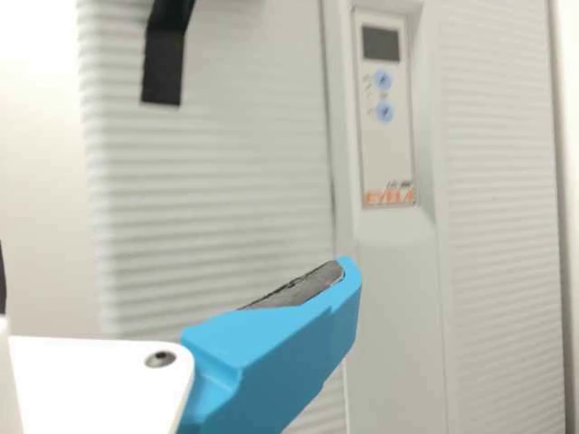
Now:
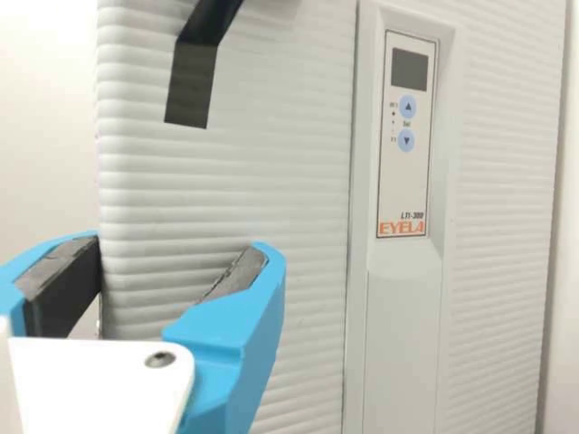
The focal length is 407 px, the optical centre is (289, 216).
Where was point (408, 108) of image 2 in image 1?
[383, 81]
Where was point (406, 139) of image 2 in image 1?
[384, 111]
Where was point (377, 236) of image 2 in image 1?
[363, 207]
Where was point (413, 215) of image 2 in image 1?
[400, 184]
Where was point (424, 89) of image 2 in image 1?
[398, 62]
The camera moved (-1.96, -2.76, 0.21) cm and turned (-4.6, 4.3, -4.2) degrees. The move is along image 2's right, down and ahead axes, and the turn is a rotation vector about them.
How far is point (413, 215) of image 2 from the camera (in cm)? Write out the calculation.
In image 1: (400, 184)
Lens distortion: small
Without the rotation = (400, 184) rotated by (4.6, -4.3, 4.2) degrees = (372, 159)
Parallax in y = 159 - 215 = -56 px
Pixels from centre = 159 - 216 = -57 px
Depth = (focal length * move down - pixels from centre * move ahead) / parallax = (407 * (-2.76) - (-57) * 0.21) / (-56) = (-1123.32 - (-11.97)) / (-56) = -1111.35 / (-56) = 19.8 cm
